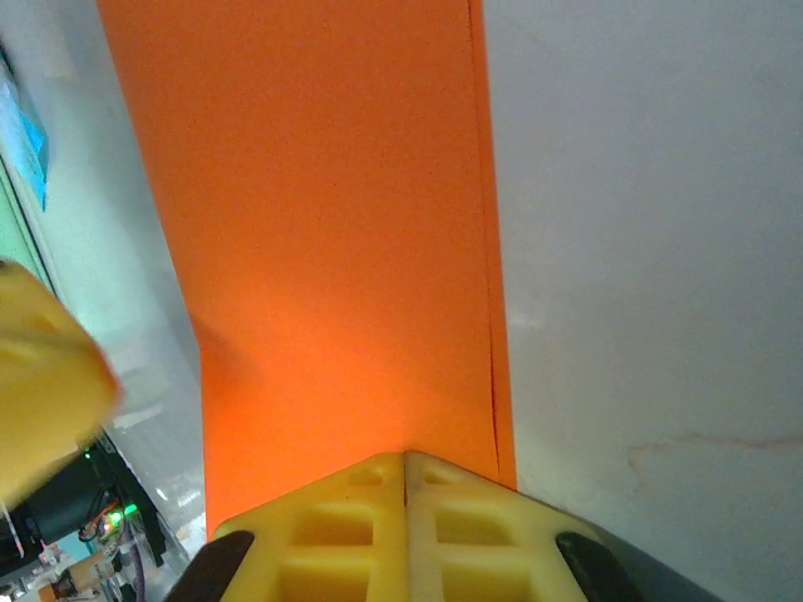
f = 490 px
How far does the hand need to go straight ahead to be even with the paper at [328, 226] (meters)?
~0.014 m
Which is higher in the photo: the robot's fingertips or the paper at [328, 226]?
the paper at [328, 226]
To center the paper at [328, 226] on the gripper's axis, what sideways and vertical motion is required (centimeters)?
1.4 cm left; 4.5 cm up
